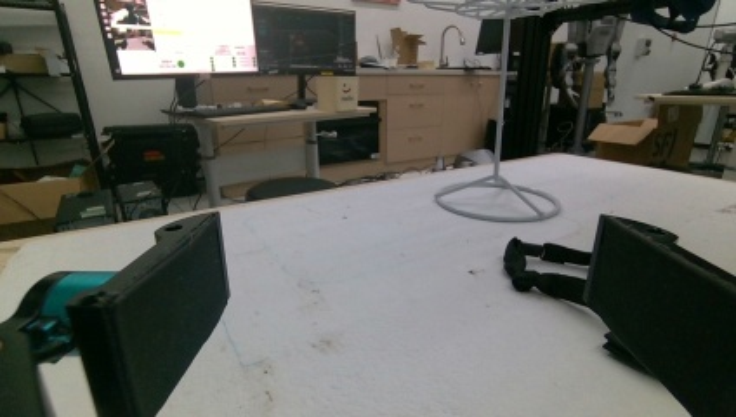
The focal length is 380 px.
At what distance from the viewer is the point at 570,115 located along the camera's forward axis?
11.022 feet

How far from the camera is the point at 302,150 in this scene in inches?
83.61

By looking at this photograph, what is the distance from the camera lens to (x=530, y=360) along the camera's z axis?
19.2cm

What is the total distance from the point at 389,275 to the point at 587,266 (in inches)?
5.75

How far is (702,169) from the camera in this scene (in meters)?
2.932

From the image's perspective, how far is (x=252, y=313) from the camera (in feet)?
0.761

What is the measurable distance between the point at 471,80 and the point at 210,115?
2468 mm

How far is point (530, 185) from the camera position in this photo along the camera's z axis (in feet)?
1.646

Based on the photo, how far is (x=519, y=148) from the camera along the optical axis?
6.874 feet

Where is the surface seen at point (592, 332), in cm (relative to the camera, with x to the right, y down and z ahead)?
(12.7, 7.0, 21.2)

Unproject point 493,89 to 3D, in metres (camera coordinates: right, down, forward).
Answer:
(1.130, -1.072, 3.386)

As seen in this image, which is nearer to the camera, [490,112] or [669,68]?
[490,112]

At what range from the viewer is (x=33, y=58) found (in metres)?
2.112

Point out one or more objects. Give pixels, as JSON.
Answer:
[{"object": "black bow tie", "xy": [542, 264]}]

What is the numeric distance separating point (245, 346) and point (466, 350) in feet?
0.388

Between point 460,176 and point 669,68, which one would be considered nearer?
point 460,176

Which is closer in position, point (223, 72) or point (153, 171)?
point (223, 72)

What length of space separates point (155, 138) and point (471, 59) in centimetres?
268.7
